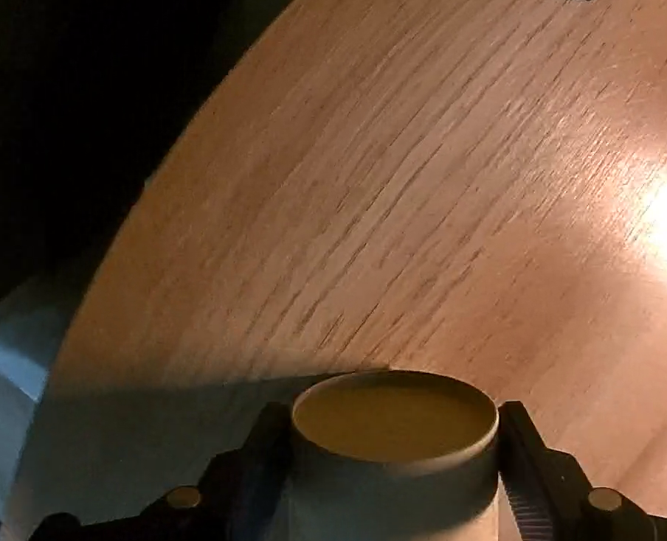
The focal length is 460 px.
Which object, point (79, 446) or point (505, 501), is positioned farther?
point (505, 501)

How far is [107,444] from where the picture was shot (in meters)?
0.12

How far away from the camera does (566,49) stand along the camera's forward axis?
0.12m

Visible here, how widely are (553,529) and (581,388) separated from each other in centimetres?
10.8

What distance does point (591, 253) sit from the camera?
139mm

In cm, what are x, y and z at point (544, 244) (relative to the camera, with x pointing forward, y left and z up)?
(13.4, -6.7, 0.9)

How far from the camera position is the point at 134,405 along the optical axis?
121mm

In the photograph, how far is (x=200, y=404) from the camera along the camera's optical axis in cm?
12.5

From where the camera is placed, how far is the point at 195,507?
74 mm

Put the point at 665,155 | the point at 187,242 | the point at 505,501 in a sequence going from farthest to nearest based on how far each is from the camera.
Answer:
1. the point at 505,501
2. the point at 665,155
3. the point at 187,242

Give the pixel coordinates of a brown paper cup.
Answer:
(392, 518)

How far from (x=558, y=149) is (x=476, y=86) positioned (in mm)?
34

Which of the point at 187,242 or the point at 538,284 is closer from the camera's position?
the point at 187,242

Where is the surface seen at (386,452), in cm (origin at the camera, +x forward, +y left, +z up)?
(9.0, -1.1, -3.8)

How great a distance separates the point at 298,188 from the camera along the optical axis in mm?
116

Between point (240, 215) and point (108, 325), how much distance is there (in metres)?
0.05

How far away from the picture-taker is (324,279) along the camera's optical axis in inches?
4.85

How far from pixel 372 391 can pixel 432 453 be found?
3.4cm
